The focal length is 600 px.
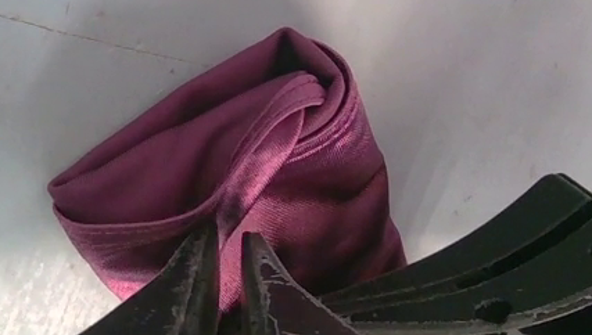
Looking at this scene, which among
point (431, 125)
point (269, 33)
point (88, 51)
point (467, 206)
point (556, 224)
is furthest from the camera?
point (467, 206)

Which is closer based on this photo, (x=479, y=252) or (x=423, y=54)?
(x=479, y=252)

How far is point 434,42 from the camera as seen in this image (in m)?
0.21

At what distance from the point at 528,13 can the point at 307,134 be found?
0.14 metres

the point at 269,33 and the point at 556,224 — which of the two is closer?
the point at 269,33

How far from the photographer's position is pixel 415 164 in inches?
9.17

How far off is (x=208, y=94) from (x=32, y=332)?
7.3cm

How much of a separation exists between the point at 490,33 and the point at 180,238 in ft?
0.51

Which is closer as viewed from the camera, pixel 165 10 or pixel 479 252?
pixel 165 10

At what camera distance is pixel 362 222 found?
7.87 inches

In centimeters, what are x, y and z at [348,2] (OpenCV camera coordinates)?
(1.5, -4.8, 17.5)

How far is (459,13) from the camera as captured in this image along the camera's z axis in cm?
21.7

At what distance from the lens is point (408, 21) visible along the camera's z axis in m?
0.20

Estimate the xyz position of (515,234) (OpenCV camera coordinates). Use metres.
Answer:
(0.064, 0.020, 0.184)

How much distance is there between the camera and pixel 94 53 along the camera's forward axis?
12.6cm

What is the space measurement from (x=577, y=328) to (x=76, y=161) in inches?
5.32

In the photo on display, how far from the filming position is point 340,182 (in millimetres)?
184

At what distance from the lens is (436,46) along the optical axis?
0.703 ft

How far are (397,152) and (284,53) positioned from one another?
7.9cm

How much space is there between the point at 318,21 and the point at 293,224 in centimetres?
6.0

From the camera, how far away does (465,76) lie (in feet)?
0.77

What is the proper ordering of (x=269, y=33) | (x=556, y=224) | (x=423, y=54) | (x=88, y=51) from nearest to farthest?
1. (x=88, y=51)
2. (x=269, y=33)
3. (x=556, y=224)
4. (x=423, y=54)

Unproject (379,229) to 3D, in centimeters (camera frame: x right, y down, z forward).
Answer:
(2.8, 2.1, 20.8)
